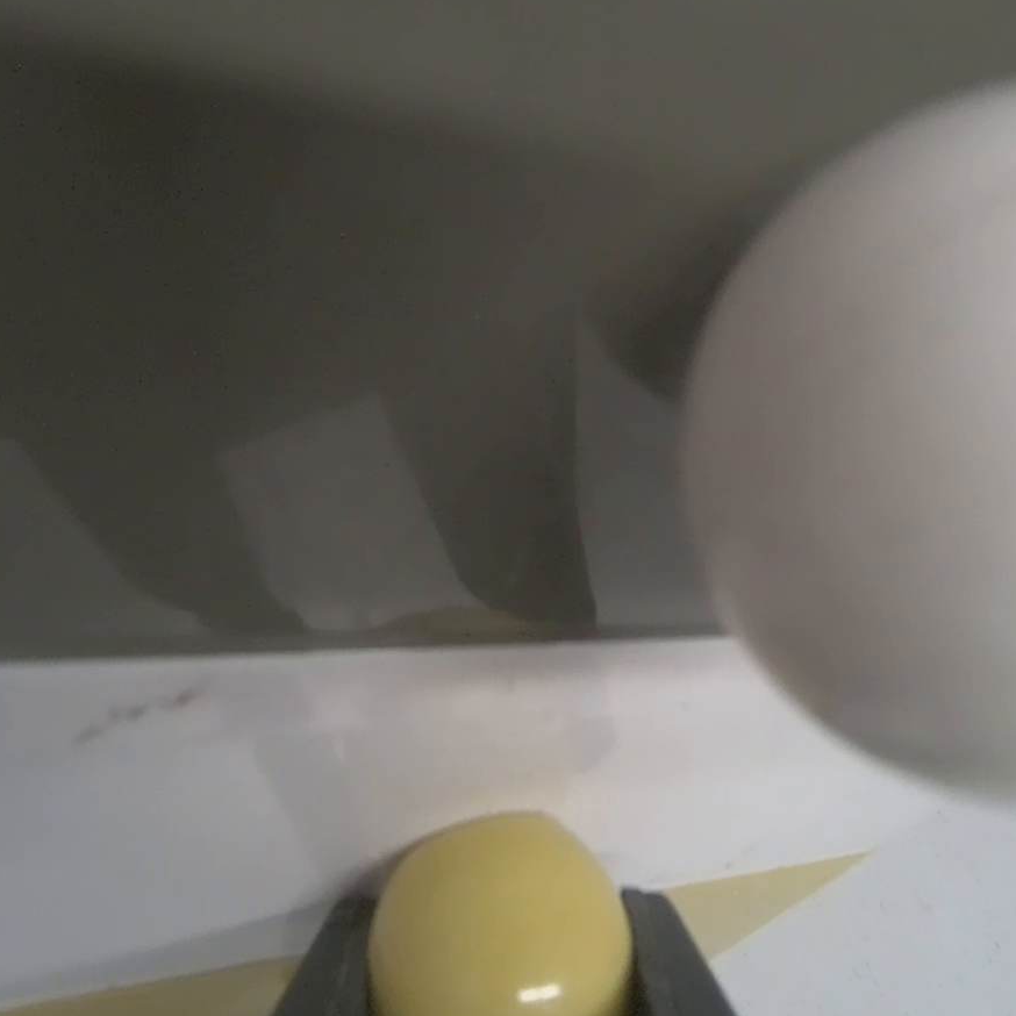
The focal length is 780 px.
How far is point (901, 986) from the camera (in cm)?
21.4
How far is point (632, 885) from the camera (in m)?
0.117
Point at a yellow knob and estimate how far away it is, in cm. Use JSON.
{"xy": [501, 924], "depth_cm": 7.6}
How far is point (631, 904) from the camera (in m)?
0.088
